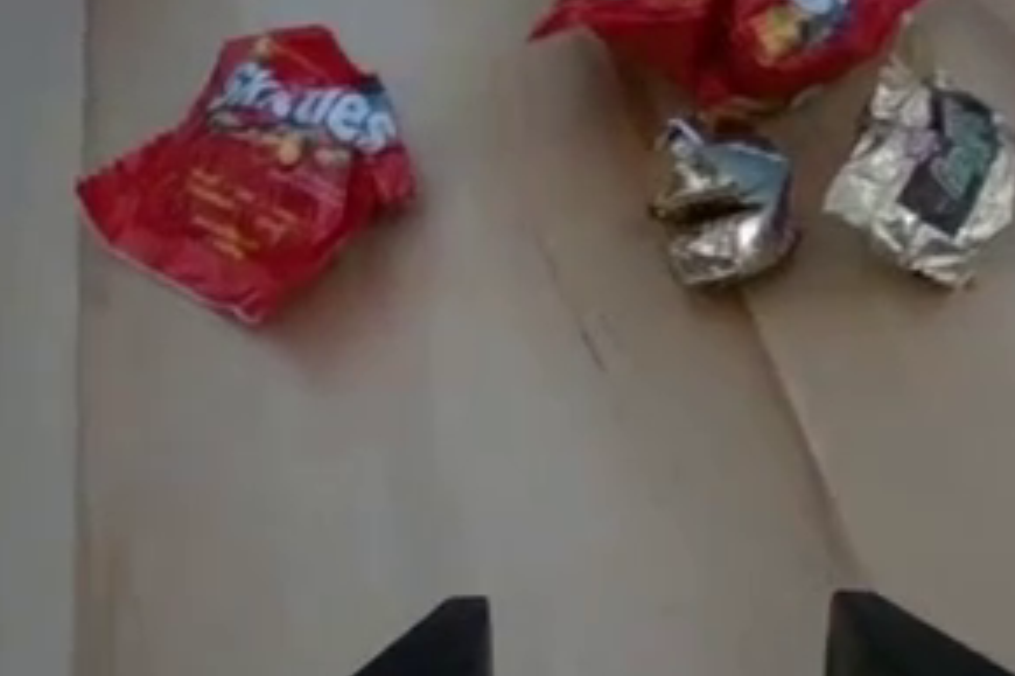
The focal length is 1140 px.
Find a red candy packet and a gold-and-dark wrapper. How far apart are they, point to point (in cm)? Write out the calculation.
Red candy packet: pixel (229, 208), depth ≈ 25.2 cm
Gold-and-dark wrapper: pixel (922, 194), depth ≈ 20.5 cm
Gap across the image ≈ 13.7 cm
Depth gap = 25.2 − 20.5 = 4.7 cm
Total distance = √(gap across the image² + depth gap²) = √(13.7² + 4.7²) = 14.5 cm
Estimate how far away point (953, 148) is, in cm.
20.6
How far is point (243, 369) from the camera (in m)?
0.237
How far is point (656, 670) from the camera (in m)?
0.185
